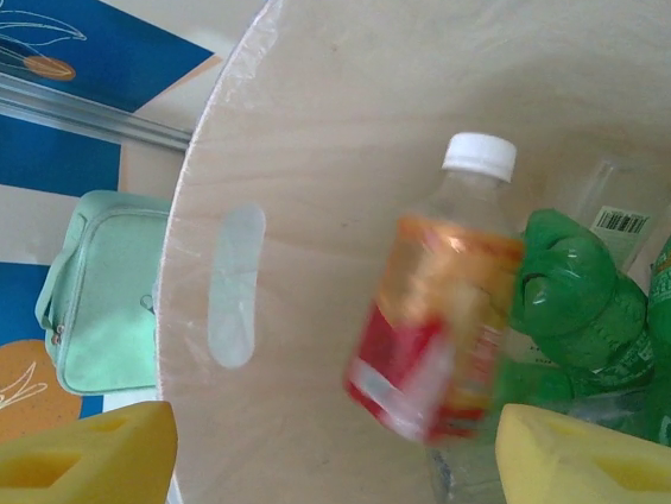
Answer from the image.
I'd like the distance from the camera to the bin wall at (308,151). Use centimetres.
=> about 24.7 centimetres
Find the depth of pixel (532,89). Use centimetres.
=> about 24.9 centimetres
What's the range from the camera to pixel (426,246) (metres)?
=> about 0.189 metres
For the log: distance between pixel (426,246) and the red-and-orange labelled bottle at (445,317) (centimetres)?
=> about 2.9 centimetres
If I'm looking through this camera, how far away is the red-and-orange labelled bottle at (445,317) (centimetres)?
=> about 18.4 centimetres
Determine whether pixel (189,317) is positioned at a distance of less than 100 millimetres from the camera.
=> no
